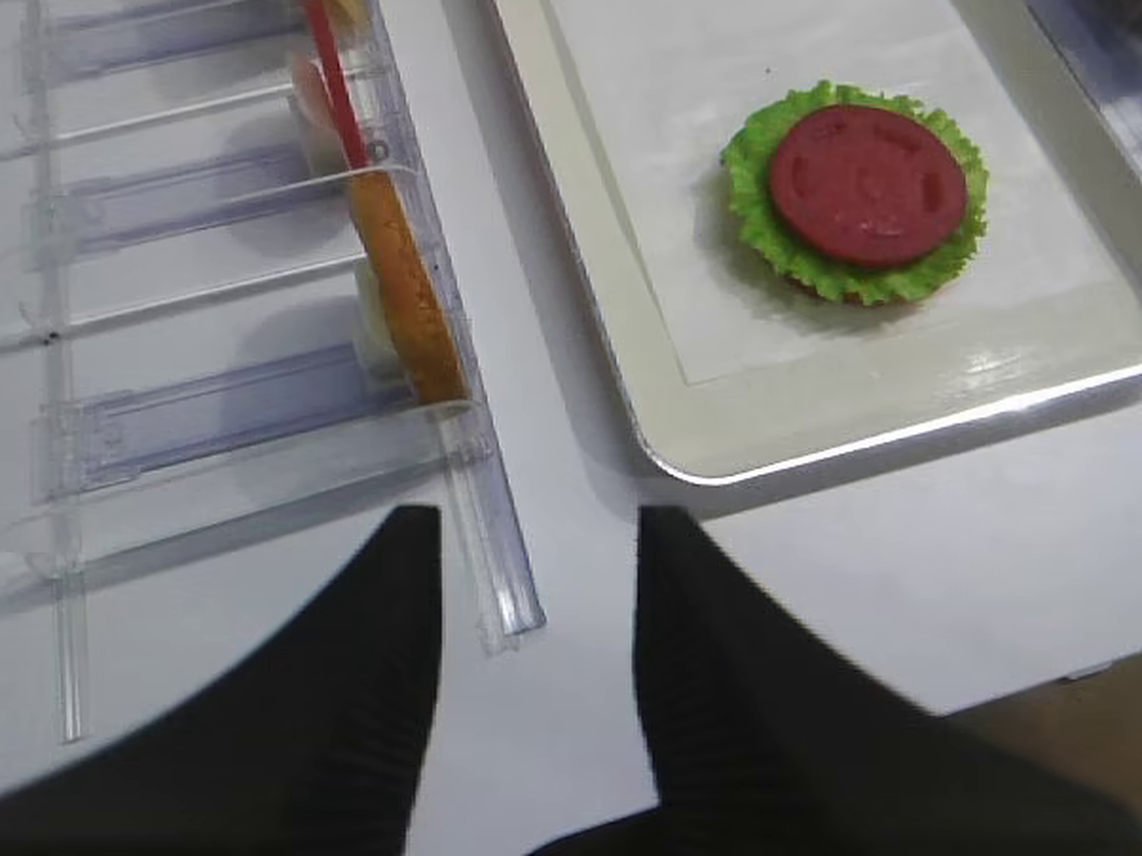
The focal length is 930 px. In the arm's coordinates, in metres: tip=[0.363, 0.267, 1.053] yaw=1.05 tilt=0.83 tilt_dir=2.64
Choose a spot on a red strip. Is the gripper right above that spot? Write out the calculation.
Red strip: pixel (317, 16)
Spot straight below the gripper: (546, 728)
Gap right in the picture ~ -0.093 m
Gap up in the picture ~ 0.272 m
Picture right, in the arm's axes = (cos(yaw), sin(yaw)) = (cos(1.05), sin(1.05)) = (0.498, 0.867)
Picture up, in the arm's axes = (-sin(yaw), cos(yaw)) = (-0.867, 0.498)
Move = gap right * picture right + gap up * picture up = -0.093 * (0.498, 0.867) + 0.272 * (-0.867, 0.498) = (-0.282, 0.055) m
Target = tip + move = (0.363, 0.267) + (-0.282, 0.055) = (0.081, 0.322) m
Length of the move = sqrt((-0.282)**2 + 0.055**2) = 0.287 m
Lined up (within 0.02 m)? 0.287 >= 0.02, so no
